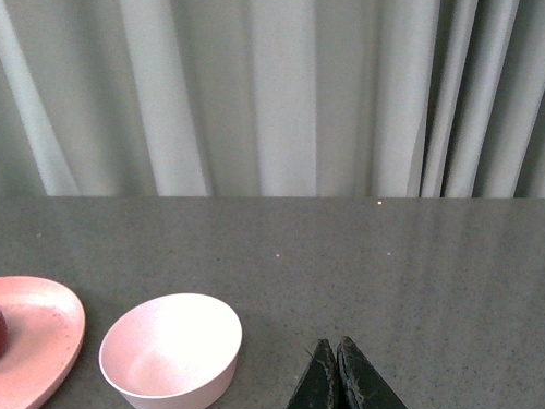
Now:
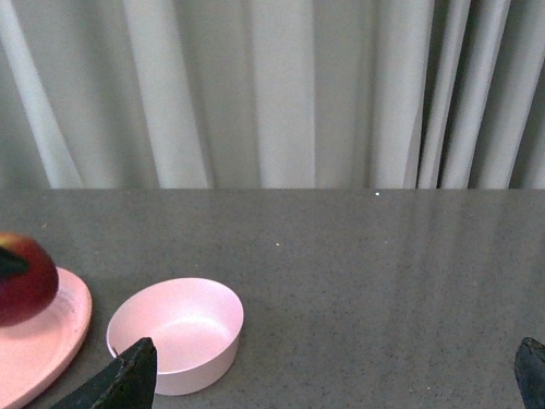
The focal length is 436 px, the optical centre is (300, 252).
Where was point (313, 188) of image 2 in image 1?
[314, 196]
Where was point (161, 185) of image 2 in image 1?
[159, 193]
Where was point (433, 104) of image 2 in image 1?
[437, 111]
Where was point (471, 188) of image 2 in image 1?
[475, 196]
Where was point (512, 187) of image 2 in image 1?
[518, 195]
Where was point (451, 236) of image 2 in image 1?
[456, 247]
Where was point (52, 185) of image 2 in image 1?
[48, 193]
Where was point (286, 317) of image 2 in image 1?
[286, 334]
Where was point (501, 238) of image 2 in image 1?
[507, 250]
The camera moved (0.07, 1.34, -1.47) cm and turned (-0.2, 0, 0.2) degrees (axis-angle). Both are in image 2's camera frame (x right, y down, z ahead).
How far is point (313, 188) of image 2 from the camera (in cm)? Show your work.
Same point in image 1: (314, 196)
Lens distortion: small
Corrected for the turn = (314, 196) rotated by (0.2, 0, -0.2) degrees = (314, 194)
Shift in y = 194 - 188 = 6 px, too small to triangulate
Depth by eye ~ 71.3 cm
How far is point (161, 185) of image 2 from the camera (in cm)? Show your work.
Same point in image 1: (159, 193)
Lens distortion: small
Corrected for the turn = (159, 193) rotated by (0.2, 0, -0.2) degrees = (159, 192)
Shift in y = 192 - 185 = 7 px, too small to triangulate
Depth by eye ~ 73.1 cm
